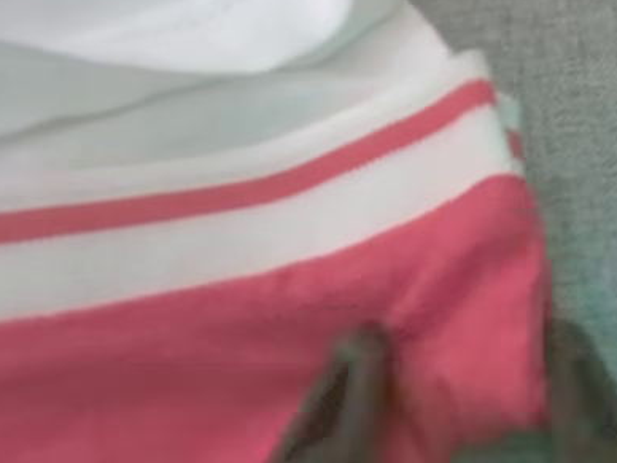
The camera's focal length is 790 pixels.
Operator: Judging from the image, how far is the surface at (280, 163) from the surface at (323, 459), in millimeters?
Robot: approx. 44mm
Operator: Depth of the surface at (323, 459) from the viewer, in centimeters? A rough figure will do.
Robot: approx. 8cm
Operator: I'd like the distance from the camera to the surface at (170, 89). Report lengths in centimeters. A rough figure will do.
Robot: approx. 11cm
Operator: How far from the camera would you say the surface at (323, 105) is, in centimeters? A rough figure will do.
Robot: approx. 11cm
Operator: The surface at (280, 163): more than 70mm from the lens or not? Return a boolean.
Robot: true
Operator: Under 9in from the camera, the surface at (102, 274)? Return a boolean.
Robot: true
